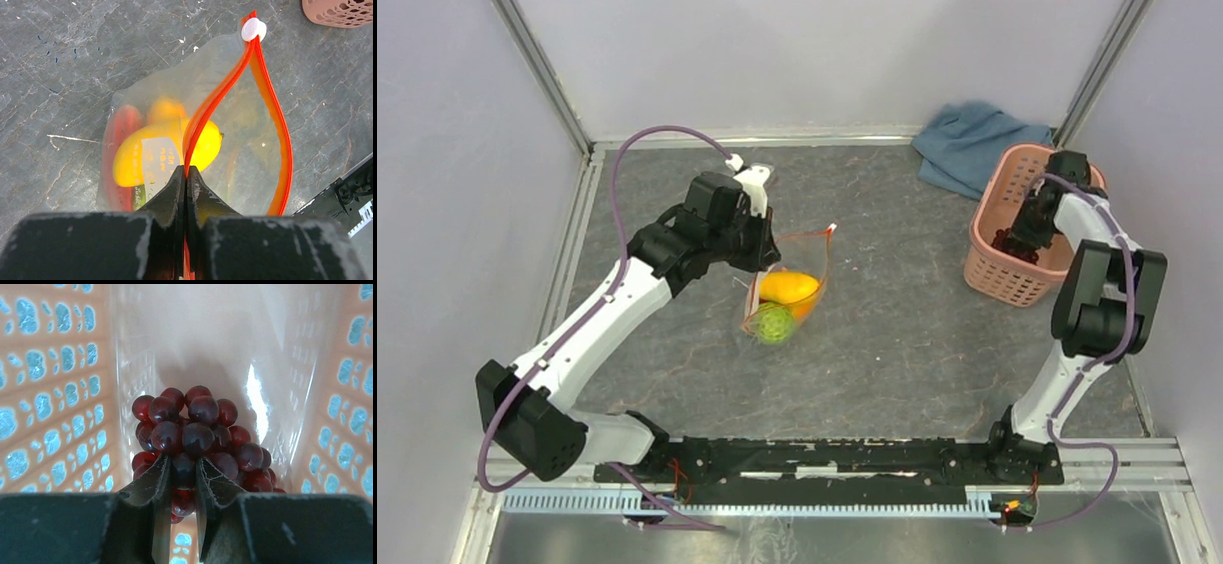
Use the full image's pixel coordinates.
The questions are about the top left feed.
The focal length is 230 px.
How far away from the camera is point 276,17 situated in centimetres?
40.5

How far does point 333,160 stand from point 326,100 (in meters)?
0.120

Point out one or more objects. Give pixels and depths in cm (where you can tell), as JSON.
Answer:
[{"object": "orange fruit", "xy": [166, 109]}, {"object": "zip-top bag", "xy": [256, 169], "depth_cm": 40.4}, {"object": "red watermelon wedge", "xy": [119, 131], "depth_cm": 33.5}, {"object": "yellow oblong fruit", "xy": [140, 160], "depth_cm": 24.3}]

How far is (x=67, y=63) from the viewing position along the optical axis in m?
0.312

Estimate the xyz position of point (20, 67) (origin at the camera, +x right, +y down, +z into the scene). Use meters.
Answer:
(-0.223, -0.094, 0.297)

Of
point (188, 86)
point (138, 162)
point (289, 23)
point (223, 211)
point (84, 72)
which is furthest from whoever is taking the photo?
point (289, 23)

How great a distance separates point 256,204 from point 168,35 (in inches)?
12.63

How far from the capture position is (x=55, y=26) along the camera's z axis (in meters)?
0.306

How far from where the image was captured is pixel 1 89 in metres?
0.291

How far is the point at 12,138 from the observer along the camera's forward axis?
0.297m

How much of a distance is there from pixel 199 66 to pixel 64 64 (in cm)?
19.8

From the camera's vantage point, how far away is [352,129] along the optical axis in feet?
1.531

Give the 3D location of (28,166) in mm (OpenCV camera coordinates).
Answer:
(-217, 36, 303)

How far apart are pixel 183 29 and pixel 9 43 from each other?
0.778ft

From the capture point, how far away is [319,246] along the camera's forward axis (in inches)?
1.19

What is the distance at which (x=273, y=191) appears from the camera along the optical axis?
41.5 centimetres

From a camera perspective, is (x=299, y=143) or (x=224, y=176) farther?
(x=299, y=143)

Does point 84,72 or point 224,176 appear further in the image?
point 224,176
